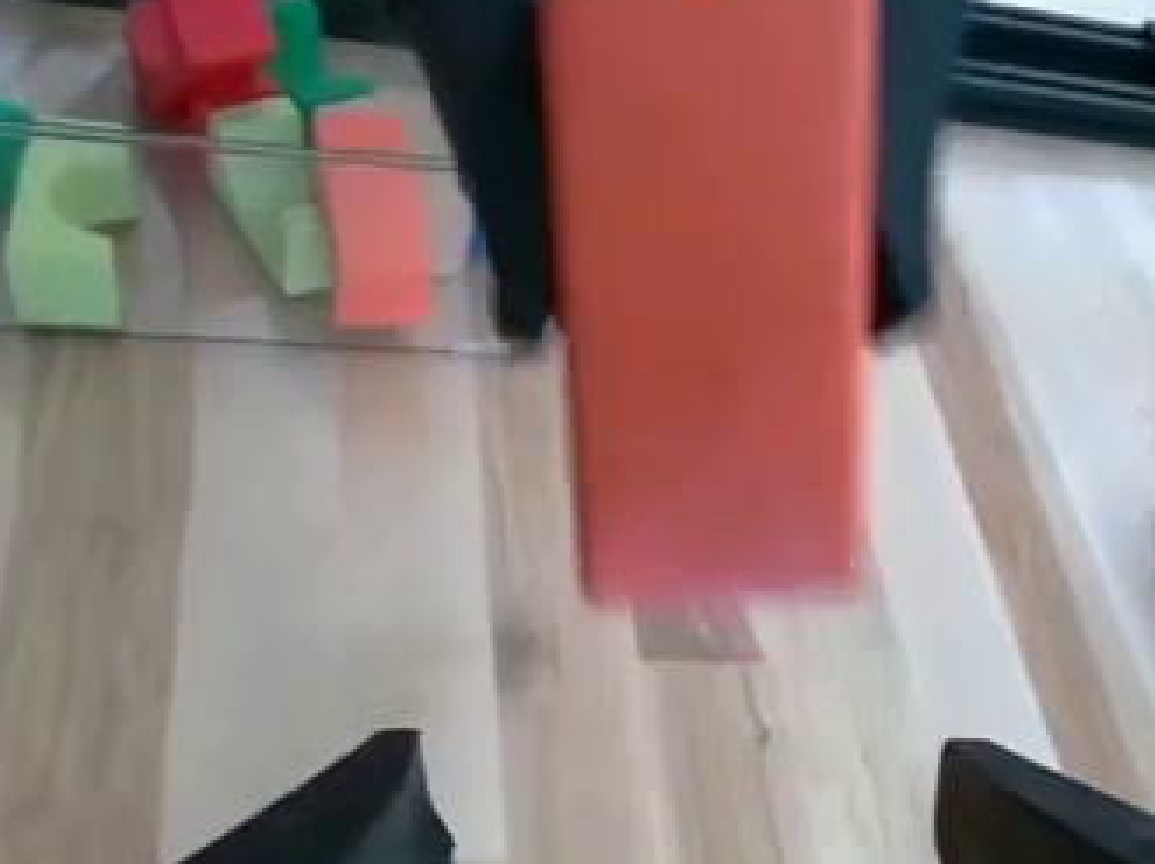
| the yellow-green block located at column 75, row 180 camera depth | 35.2 cm |
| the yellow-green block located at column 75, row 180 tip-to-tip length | 6.0 cm |
